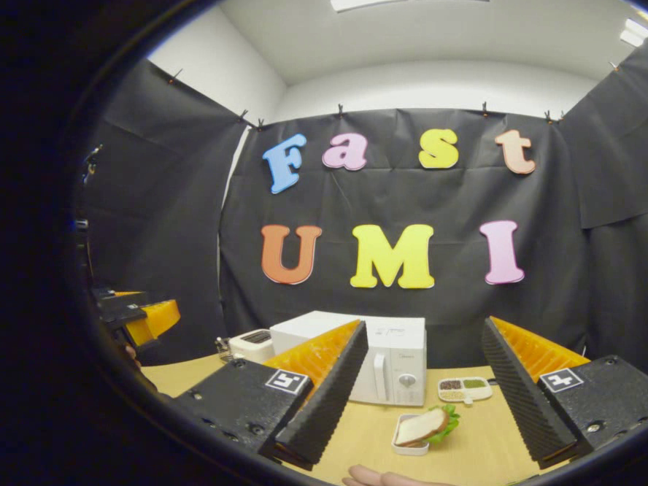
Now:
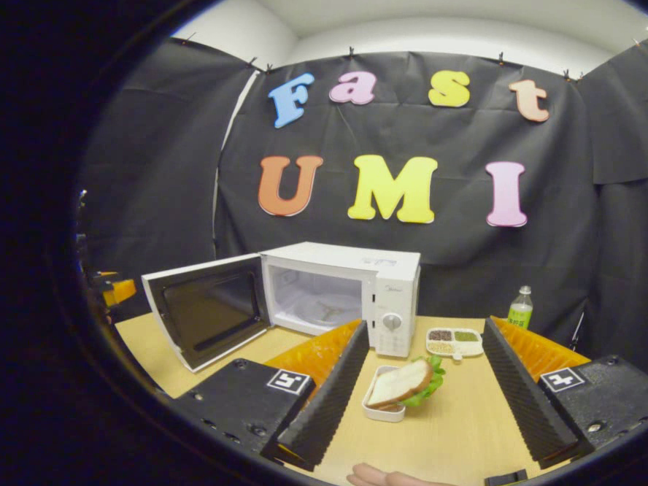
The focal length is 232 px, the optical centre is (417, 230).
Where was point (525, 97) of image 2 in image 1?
[511, 149]
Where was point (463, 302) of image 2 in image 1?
[469, 357]
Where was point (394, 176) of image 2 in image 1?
[392, 245]
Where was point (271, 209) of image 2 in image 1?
[276, 277]
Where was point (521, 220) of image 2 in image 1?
[518, 275]
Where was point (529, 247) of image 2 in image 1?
[527, 297]
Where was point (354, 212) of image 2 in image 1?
[356, 281]
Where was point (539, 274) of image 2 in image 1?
[539, 321]
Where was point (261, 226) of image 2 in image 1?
[267, 293]
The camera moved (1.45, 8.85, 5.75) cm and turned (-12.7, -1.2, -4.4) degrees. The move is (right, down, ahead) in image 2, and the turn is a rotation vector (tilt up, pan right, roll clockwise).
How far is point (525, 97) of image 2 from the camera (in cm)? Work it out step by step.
Same point in image 1: (511, 149)
Lens distortion: too large to triangulate
Depth by eye ≈ 85.6 cm
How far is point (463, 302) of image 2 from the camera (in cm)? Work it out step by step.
Same point in image 1: (469, 357)
Lens distortion: too large to triangulate
Depth by eye ≈ 87.9 cm
